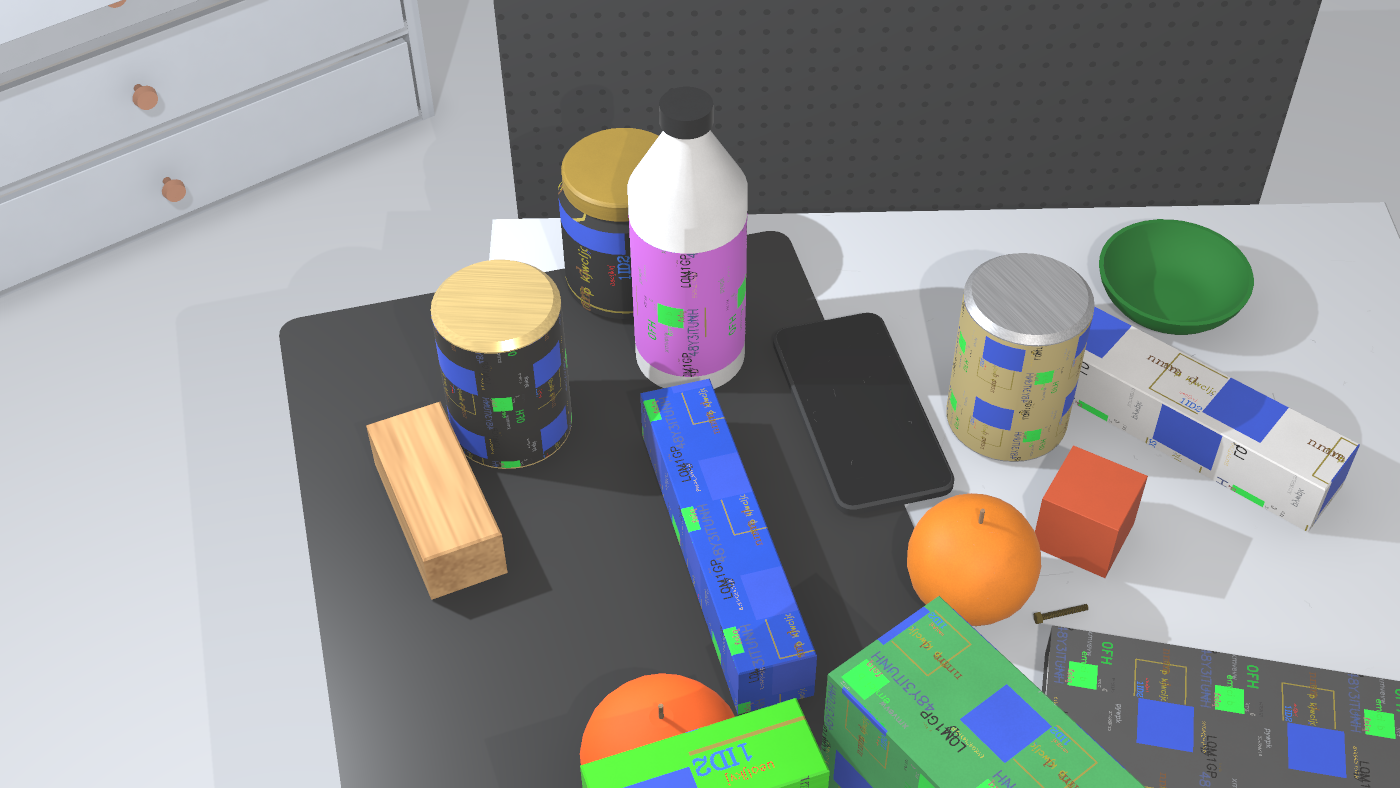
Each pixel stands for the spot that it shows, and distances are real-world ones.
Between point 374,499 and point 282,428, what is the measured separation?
0.906 m

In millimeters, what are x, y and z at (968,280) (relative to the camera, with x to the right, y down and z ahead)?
(154, -65, 1003)

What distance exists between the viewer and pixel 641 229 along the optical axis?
1.002 m

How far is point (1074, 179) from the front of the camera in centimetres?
147.6

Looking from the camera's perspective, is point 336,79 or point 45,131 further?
point 336,79

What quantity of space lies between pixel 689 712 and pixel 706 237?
11.14 inches

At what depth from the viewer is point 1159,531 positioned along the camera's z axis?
1.016 m

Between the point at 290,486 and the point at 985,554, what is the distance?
42.98 inches

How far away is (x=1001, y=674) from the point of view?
2.277 ft

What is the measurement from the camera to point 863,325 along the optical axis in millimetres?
1115

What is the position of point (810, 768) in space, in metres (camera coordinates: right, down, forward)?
(0.044, 0.150, 0.701)

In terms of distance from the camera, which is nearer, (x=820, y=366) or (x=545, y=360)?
(x=545, y=360)

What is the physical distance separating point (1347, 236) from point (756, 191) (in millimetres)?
495

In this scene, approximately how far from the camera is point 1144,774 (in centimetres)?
87.7

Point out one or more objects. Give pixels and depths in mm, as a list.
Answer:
- box [1212,422]: 1018 mm
- can [503,362]: 975 mm

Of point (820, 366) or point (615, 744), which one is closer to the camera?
point (615, 744)

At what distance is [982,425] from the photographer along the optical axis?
1032mm

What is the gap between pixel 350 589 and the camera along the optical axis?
3.251 ft
